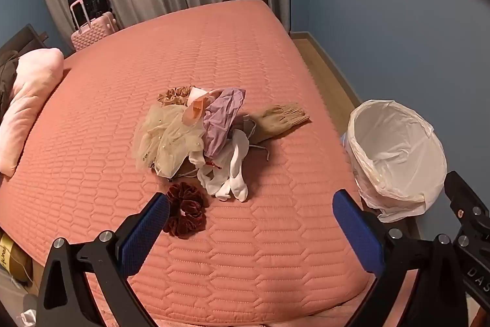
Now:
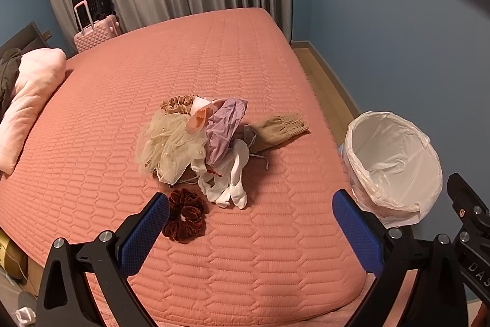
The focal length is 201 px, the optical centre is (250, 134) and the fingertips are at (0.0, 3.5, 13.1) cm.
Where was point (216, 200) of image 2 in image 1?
[215, 193]
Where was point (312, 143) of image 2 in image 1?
[313, 133]
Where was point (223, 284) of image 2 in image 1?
[225, 281]
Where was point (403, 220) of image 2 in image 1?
[408, 210]
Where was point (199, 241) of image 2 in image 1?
[199, 236]
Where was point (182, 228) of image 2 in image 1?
[182, 223]
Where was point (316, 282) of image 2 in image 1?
[321, 276]
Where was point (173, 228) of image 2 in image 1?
[172, 223]
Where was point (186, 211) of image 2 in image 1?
[185, 206]
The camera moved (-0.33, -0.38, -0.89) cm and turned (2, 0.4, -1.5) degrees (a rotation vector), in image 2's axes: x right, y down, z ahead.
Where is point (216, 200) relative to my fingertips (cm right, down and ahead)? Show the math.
Same point in image 1: (215, 193)
Lens distortion: small
Without the rotation = (215, 193) rotated by (-2, -0.4, 1.5) degrees = (212, 200)
Parallax in x = 212 - 216 = -4 px, too small to triangulate
Estimated depth ≈ 26.6 cm
Right of the camera ≈ -4.8 cm
Down from the camera ≈ 9.1 cm
Offset = (right, down, depth) - fingertips = (-4.8, 9.1, 26.6) - (0.0, 3.5, 13.1) = (-4.8, 5.6, 13.5) cm
Between the fingers? no
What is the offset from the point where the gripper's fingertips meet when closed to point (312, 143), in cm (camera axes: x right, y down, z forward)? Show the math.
Same point in image 1: (313, 133)
Lens distortion: small
Without the rotation = (313, 133) rotated by (-2, -0.4, 1.5) degrees = (311, 142)
Parallax in x = 311 - 312 = -1 px, too small to triangulate
Estimated depth ≈ 34.9 cm
Right of the camera ≈ 11.2 cm
Down from the camera ≈ 1.6 cm
Offset = (right, down, depth) - fingertips = (11.2, 1.6, 34.9) - (0.0, 3.5, 13.1) = (11.2, -1.9, 21.8) cm
Between the fingers? no
